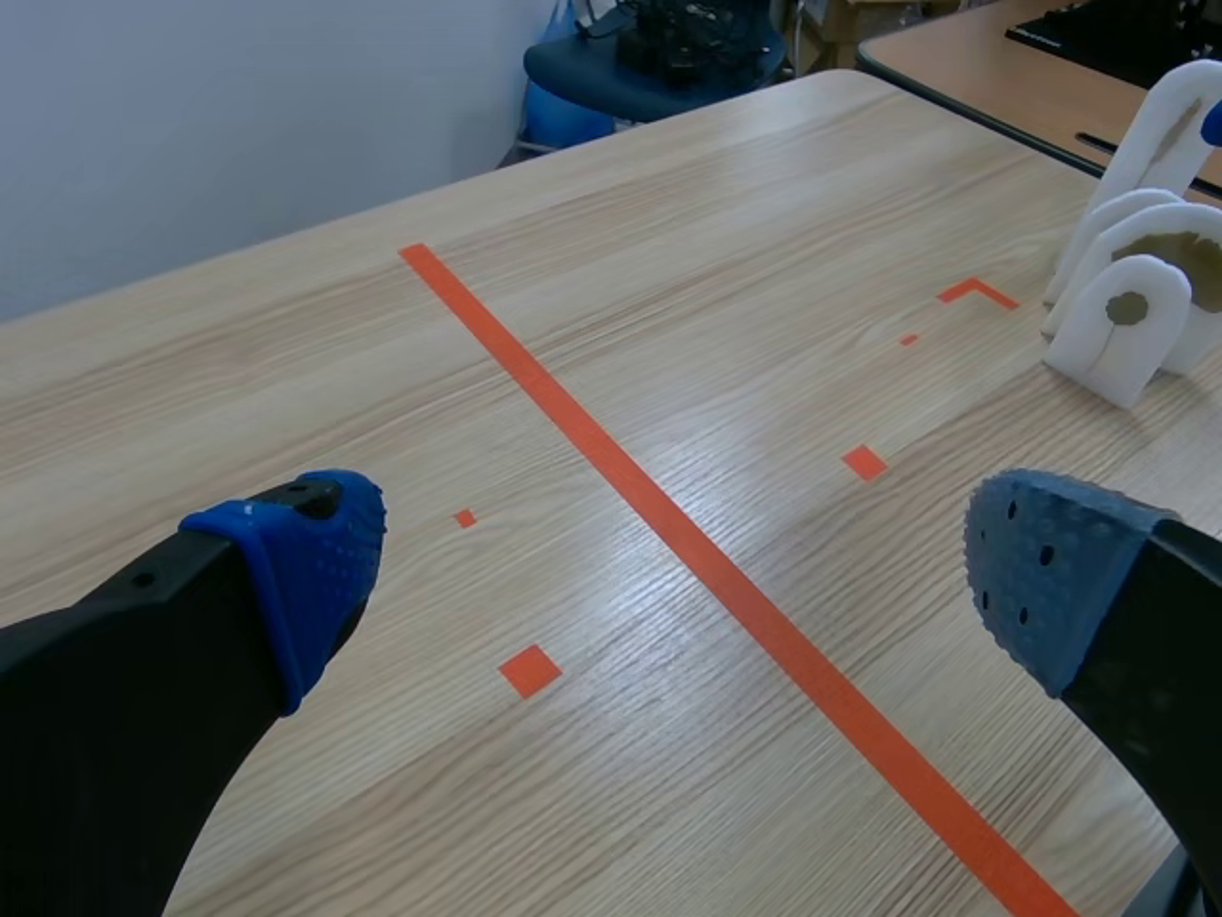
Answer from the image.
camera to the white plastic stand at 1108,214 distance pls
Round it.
About 47 centimeters from the camera.
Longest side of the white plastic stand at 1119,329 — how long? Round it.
That's around 8 centimeters.
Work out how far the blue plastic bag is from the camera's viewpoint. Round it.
It's roughly 168 centimeters from the lens.
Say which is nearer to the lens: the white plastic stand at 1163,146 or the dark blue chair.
The closer one is the white plastic stand.
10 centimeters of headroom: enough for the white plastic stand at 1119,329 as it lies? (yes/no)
Yes
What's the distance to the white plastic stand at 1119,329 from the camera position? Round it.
Somewhere near 43 centimeters.
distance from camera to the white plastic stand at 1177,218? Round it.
About 42 centimeters.
